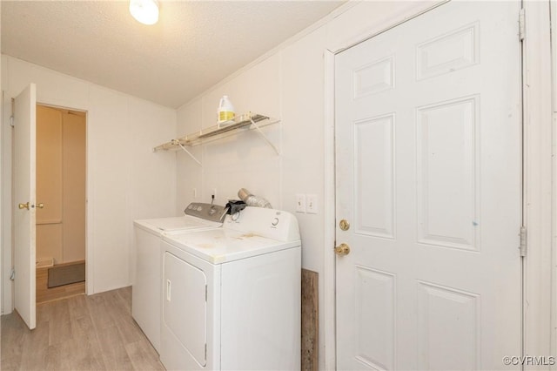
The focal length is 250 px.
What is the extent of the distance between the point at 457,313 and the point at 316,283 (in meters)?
0.74

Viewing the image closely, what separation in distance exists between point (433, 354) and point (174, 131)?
3.58m

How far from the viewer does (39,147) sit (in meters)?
3.79

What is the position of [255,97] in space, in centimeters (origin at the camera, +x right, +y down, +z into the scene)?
(-19, -74, 212)

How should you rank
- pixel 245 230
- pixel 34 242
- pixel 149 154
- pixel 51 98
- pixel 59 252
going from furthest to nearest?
pixel 59 252 > pixel 149 154 > pixel 51 98 > pixel 34 242 > pixel 245 230

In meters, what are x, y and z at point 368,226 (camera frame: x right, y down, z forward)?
(0.49, 0.23, 1.37)

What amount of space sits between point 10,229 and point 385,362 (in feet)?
11.4

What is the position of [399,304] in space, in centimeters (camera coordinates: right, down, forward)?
(60, 59, 125)

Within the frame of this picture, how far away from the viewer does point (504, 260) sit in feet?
3.14

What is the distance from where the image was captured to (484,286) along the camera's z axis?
39.4 inches

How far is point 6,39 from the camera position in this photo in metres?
2.15

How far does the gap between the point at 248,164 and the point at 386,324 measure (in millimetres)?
1500

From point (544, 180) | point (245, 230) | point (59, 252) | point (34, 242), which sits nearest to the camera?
point (544, 180)

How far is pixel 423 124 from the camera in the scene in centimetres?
117

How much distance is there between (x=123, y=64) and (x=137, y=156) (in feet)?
3.92

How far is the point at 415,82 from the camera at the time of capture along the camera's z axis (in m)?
1.19

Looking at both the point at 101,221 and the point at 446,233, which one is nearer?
the point at 446,233

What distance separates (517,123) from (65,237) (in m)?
5.40

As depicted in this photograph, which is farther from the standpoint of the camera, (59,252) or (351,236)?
(59,252)

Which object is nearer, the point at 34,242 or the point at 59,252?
the point at 34,242

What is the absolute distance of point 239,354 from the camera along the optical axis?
51.1 inches

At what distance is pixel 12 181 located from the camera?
2.51m

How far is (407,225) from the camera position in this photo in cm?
122
